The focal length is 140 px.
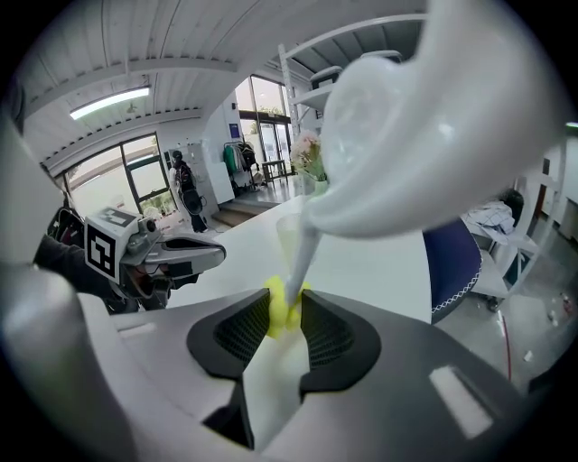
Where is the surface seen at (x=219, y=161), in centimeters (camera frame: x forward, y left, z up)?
(316.5, 188.1, 173.1)

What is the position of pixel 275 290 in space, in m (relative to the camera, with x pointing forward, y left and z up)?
(0.109, 0.013, -0.054)

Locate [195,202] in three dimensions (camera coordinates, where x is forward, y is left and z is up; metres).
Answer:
(2.233, 1.775, 0.458)

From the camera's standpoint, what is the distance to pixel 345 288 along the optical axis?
0.214m

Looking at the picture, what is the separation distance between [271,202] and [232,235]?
2153 mm

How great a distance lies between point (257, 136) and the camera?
13.642 feet

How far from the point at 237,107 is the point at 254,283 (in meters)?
4.962

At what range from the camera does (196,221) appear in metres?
2.366

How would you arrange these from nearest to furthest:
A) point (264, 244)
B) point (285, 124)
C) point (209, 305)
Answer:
point (209, 305)
point (264, 244)
point (285, 124)

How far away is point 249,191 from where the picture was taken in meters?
3.848

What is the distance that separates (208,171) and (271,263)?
3420 mm

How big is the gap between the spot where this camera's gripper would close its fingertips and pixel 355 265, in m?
0.206

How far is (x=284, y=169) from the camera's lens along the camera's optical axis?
465.2 centimetres

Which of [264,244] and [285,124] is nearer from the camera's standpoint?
[264,244]

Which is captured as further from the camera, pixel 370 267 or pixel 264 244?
pixel 264 244

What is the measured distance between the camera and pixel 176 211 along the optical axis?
2.719 metres

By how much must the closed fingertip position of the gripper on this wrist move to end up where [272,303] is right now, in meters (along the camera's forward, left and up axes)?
(-0.003, 0.008, -0.011)

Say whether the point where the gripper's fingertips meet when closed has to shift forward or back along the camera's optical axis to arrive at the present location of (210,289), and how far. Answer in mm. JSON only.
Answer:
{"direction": "forward", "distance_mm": 144}

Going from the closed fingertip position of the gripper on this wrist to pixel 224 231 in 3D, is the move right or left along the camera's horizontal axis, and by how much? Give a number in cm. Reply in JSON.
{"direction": "left", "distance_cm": 120.4}

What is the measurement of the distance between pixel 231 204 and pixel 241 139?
2.111 metres

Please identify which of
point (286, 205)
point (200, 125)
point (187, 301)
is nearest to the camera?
point (187, 301)

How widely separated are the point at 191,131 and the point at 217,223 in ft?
7.902

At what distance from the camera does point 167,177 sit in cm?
247.2

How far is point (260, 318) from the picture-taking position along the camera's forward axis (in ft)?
0.308

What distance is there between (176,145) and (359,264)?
3.808 meters

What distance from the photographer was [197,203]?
2.255 meters
